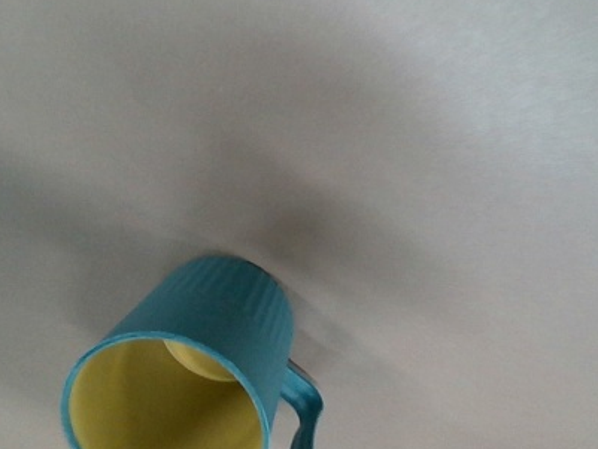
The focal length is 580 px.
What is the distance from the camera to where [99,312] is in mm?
317

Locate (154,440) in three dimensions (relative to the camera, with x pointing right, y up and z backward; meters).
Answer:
(-0.065, -0.098, -0.257)

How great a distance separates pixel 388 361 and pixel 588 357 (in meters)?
0.104

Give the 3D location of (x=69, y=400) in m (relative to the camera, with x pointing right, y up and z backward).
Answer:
(-0.088, -0.068, -0.222)

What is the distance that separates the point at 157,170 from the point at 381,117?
112 millimetres

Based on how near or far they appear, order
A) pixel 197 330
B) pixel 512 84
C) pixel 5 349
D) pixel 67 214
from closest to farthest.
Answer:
1. pixel 197 330
2. pixel 512 84
3. pixel 67 214
4. pixel 5 349

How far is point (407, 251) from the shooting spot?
0.284m

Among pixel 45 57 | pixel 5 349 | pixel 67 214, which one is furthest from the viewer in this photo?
pixel 5 349

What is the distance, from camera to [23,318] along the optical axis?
0.324 m

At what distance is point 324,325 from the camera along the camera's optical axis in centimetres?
30.1

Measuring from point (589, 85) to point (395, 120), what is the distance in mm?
87

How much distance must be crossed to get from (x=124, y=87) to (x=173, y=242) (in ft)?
0.256

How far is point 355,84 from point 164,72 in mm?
89

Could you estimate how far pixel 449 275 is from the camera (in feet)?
0.934

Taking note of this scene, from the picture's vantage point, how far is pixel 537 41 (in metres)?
0.251

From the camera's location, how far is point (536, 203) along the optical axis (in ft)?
0.884

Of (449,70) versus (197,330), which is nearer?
(197,330)

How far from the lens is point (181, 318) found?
22.3 cm

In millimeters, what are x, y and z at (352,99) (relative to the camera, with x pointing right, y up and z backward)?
(25, 57, -269)

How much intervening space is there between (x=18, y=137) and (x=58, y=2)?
6.8cm

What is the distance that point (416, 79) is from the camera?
0.263 metres

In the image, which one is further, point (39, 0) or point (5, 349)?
point (5, 349)

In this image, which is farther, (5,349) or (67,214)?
(5,349)
